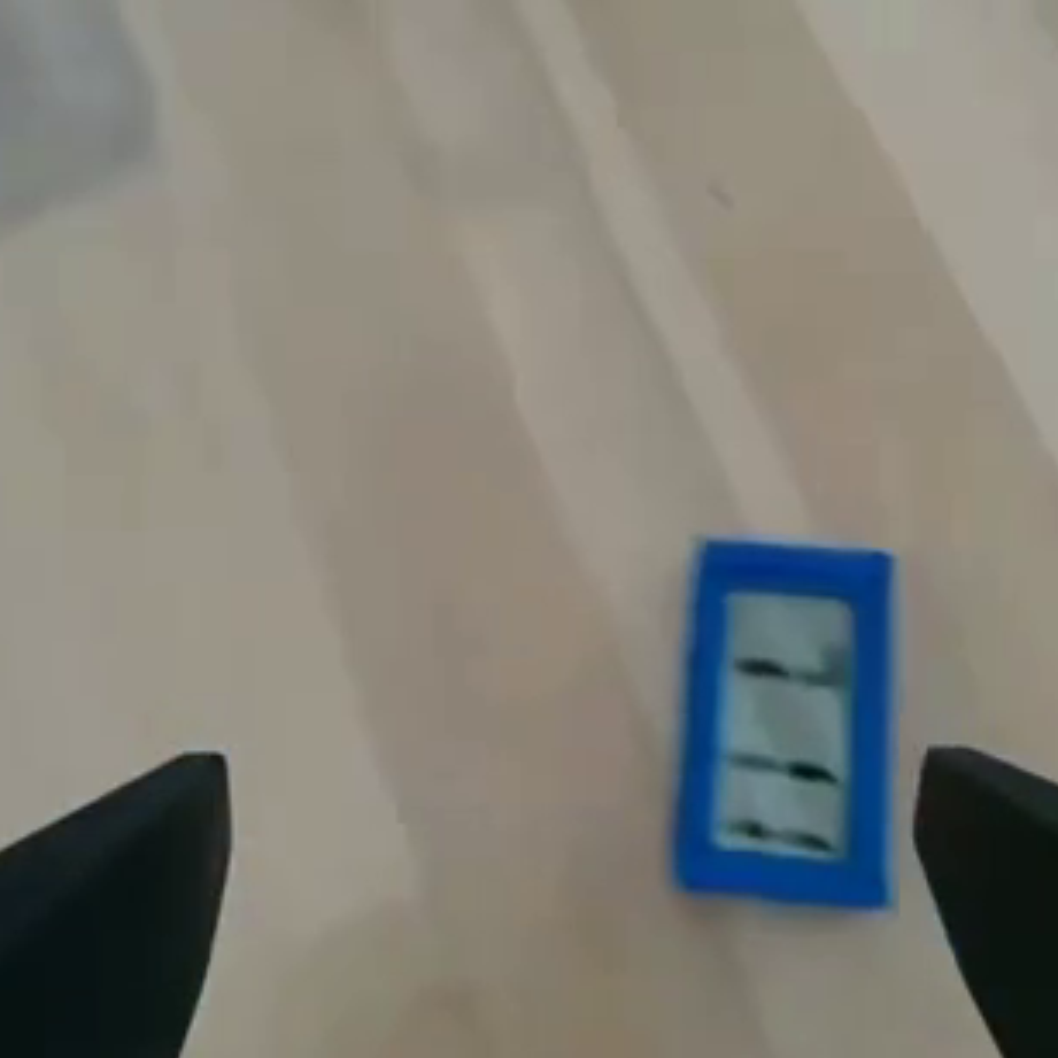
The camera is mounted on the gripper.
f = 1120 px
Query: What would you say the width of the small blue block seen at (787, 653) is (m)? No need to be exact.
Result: about 0.04 m
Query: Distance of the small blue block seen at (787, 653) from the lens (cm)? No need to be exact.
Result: about 20 cm
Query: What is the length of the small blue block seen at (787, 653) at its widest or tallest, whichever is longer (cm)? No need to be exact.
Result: about 6 cm
